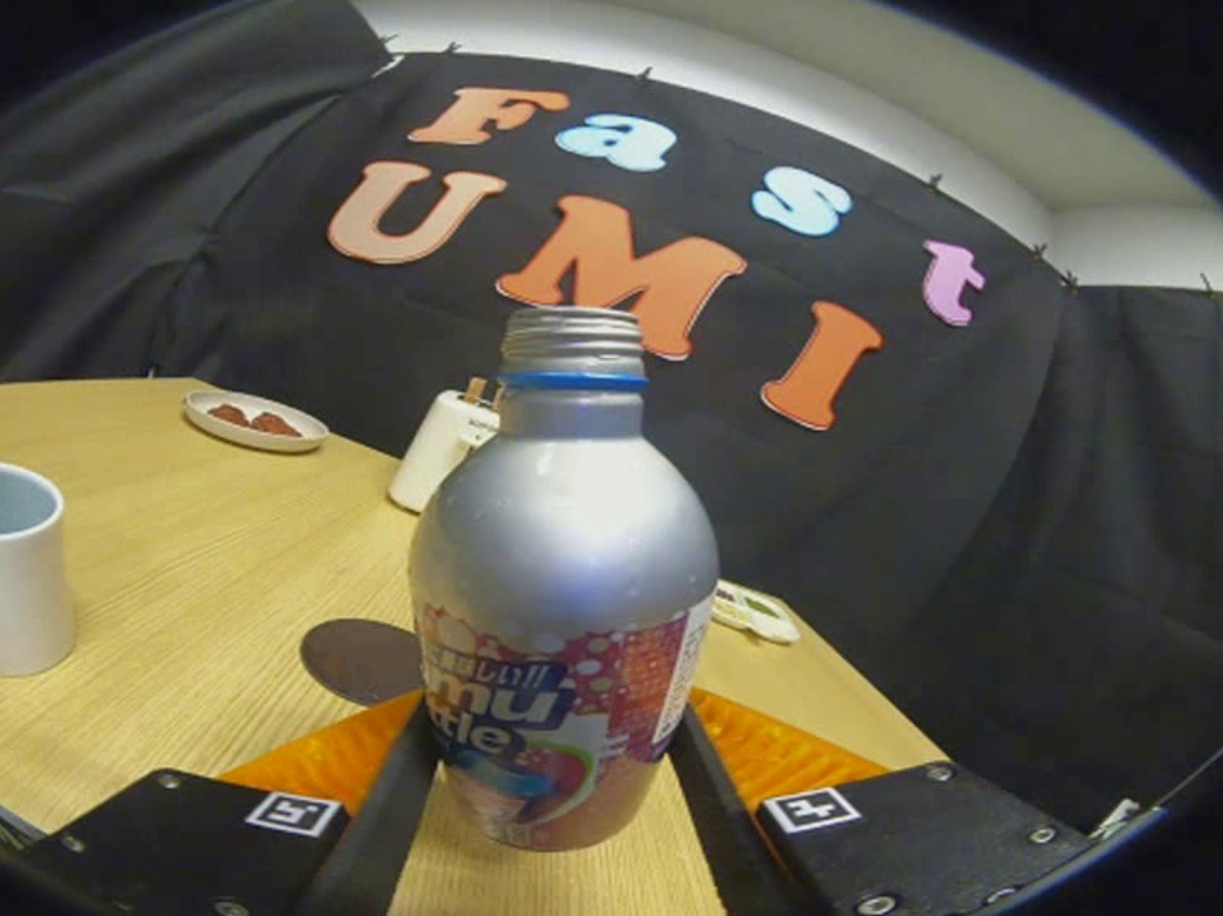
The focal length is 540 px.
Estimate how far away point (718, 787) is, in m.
0.089
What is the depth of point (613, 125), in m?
0.835
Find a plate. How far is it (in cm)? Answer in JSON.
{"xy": [262, 441], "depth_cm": 63.0}
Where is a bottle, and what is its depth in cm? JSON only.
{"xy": [564, 537], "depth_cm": 9.3}
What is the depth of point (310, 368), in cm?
95.9
